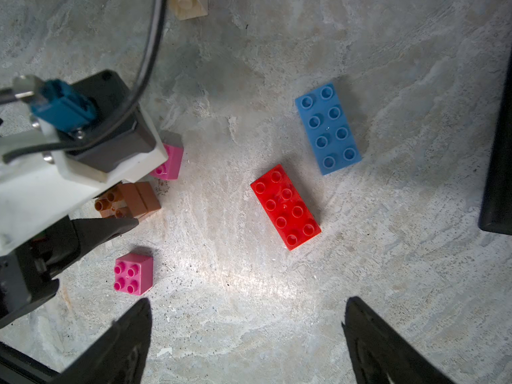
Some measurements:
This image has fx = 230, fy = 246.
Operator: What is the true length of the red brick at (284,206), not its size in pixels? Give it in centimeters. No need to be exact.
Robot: ~6 centimetres
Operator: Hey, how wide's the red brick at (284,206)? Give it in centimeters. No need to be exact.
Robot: ~3 centimetres
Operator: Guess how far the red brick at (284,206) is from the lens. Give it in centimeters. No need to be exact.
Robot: ~19 centimetres
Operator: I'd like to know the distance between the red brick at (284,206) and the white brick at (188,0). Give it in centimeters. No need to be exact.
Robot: ~19 centimetres
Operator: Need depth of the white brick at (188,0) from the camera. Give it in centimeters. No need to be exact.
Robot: ~20 centimetres
